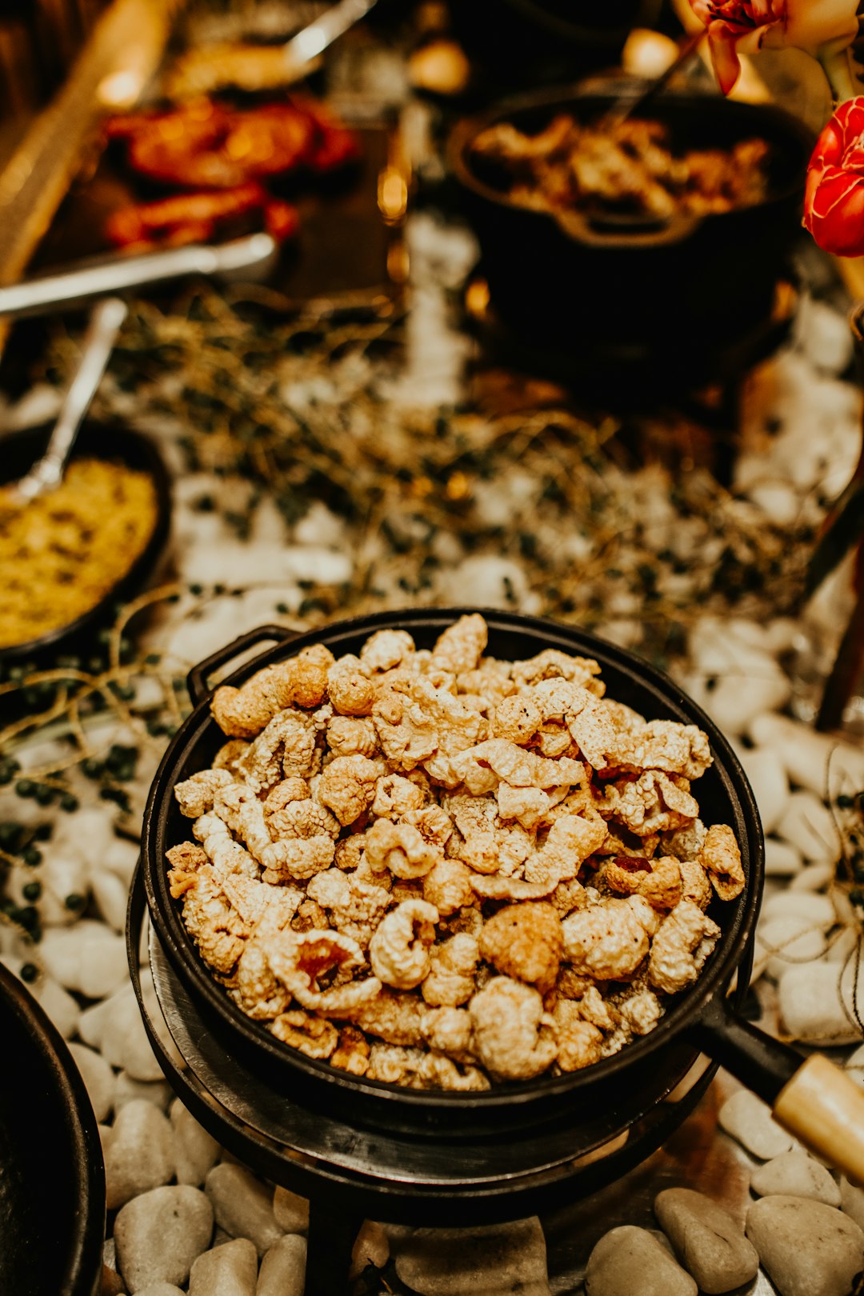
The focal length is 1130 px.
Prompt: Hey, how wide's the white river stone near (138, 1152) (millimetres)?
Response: Approx. 30 millimetres

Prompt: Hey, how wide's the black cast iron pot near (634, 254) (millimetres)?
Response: Approx. 200 millimetres

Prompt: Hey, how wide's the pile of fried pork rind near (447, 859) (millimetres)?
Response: Approx. 208 millimetres

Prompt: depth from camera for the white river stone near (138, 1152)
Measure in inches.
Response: Approx. 19.7 inches

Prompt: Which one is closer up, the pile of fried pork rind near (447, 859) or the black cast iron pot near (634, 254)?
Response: The pile of fried pork rind

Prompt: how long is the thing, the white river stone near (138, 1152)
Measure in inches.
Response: Approx. 1.8 inches

